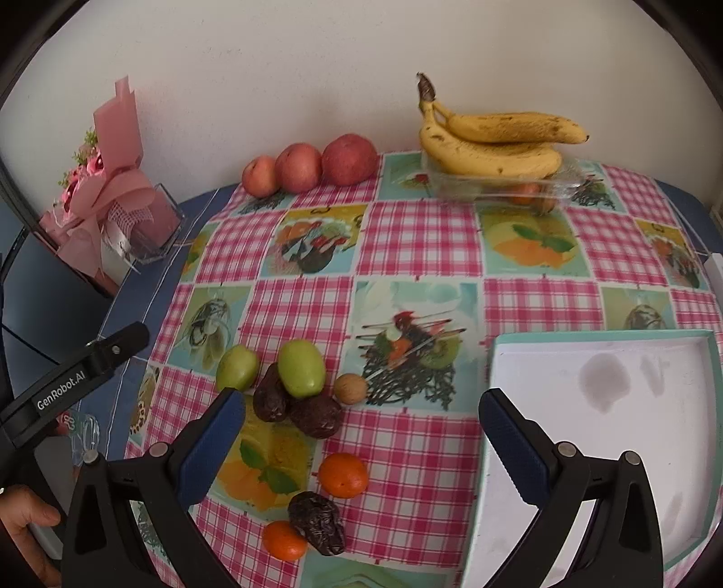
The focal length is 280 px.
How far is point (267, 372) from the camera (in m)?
0.228
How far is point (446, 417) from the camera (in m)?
0.188
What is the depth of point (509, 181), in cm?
22.0
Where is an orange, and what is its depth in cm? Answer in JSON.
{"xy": [342, 472], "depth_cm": 16.3}
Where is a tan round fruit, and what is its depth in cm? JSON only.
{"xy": [350, 386], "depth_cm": 19.9}
